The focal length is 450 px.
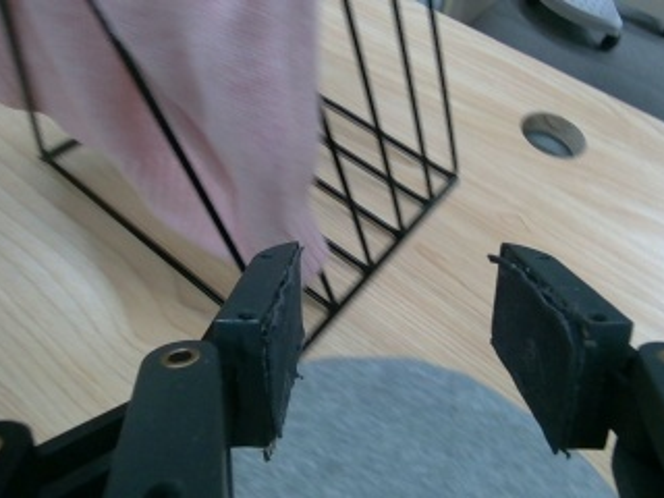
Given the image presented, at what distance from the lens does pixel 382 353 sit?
218 millimetres

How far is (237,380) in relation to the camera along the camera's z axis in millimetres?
73

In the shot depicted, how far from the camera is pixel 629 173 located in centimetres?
30.7

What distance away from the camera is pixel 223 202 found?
0.185 m

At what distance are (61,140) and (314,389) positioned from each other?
8.43 inches

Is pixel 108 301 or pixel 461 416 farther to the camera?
pixel 108 301

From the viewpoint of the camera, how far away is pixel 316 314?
22.7 centimetres

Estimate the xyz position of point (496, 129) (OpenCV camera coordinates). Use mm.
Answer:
(120, -87, 320)

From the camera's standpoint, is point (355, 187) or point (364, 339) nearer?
point (364, 339)

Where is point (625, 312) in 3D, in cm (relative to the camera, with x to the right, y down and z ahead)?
(16.5, 3.6, 24.2)

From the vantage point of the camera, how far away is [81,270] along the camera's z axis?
0.230 metres

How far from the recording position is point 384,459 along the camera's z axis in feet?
0.614

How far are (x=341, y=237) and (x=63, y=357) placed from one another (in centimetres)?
14.3

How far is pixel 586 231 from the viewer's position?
0.893 ft

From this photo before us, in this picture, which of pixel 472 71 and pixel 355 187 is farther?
pixel 472 71

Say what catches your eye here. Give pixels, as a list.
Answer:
- wire stand [378,177]

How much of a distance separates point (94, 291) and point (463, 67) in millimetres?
311
